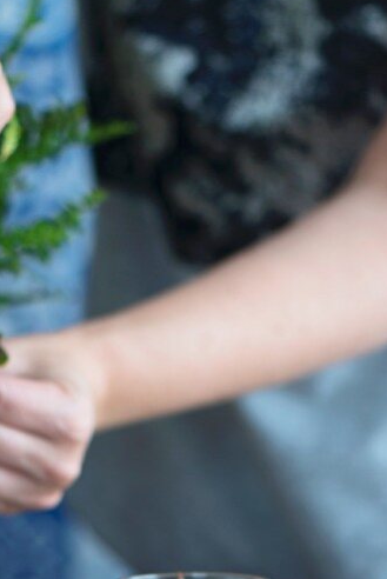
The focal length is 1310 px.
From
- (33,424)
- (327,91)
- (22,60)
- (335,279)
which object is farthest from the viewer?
(22,60)

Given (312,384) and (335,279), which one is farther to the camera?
(312,384)

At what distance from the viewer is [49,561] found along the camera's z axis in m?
2.98

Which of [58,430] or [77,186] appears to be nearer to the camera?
[58,430]

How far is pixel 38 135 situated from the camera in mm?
1229

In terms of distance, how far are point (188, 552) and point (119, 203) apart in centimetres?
43

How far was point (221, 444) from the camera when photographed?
1514 millimetres

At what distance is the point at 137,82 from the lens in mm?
1454

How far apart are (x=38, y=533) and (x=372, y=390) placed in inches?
66.0

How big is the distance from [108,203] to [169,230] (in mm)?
125

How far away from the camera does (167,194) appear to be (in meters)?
1.50

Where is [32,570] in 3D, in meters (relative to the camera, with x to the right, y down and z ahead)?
(-0.37, 0.64, 2.96)

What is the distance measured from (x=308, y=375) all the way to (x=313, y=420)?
5 cm

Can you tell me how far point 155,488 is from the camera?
1.55 meters

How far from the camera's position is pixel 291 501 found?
1.43 meters

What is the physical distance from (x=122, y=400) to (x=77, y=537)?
1.92 metres

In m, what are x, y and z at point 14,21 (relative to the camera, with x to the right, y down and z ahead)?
(-0.41, -0.61, 3.03)

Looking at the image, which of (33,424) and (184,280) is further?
(184,280)

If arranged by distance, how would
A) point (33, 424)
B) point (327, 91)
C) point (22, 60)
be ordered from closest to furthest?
point (33, 424) < point (327, 91) < point (22, 60)

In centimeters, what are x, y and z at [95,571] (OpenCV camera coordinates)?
(-22, 65, 300)

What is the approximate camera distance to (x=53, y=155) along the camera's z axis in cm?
125

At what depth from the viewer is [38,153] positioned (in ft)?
4.00

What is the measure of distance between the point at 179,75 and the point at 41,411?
0.54 metres
